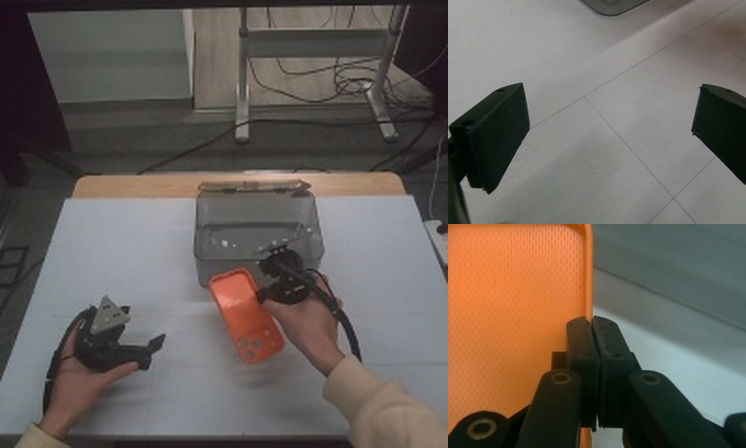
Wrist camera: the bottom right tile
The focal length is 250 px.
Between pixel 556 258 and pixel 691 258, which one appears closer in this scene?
pixel 556 258

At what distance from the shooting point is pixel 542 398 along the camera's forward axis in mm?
61

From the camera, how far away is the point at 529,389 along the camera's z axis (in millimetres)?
101

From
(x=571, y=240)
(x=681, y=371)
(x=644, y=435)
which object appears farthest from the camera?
(x=681, y=371)

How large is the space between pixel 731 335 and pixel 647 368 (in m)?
0.06

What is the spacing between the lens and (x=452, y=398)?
3.88 inches

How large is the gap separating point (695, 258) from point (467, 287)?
0.507 feet

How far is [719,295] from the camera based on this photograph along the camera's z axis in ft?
0.59

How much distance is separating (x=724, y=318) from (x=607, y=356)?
0.430ft

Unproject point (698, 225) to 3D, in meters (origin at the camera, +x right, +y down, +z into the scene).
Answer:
(0.073, -0.080, 0.188)

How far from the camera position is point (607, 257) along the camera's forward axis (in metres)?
0.19

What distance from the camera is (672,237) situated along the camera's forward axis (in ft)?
0.62

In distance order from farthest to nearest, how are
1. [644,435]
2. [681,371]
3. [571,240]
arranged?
[681,371]
[571,240]
[644,435]

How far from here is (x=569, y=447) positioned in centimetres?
4.7

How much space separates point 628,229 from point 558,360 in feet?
0.47

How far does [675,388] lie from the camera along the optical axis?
0.225ft

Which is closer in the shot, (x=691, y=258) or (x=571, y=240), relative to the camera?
(x=571, y=240)

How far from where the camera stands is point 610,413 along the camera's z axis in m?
0.08

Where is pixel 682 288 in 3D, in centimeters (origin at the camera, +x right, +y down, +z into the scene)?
(5.9, -3.3, 18.1)

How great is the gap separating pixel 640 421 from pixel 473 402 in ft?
0.23

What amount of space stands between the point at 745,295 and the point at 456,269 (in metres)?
0.18

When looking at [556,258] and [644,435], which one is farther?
[556,258]

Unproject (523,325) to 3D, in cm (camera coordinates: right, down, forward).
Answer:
(-2.9, -0.4, 9.8)
